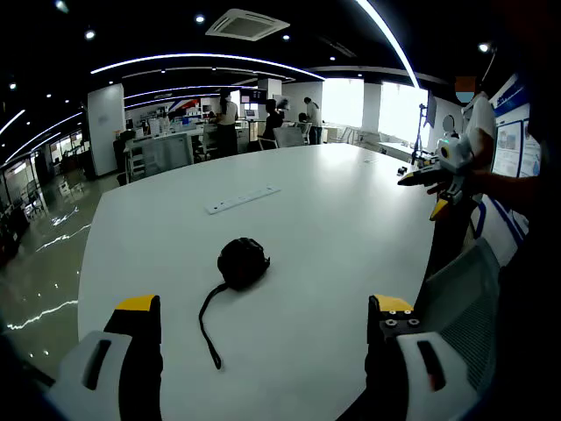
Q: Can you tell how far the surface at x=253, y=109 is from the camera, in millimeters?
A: about 3487mm
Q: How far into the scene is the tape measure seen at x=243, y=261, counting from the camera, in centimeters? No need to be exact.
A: about 30cm
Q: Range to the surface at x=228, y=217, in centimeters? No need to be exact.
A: about 53cm
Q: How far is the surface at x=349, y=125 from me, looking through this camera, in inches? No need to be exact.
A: about 204in
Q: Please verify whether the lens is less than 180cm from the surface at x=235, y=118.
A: no
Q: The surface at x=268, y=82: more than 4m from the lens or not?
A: yes
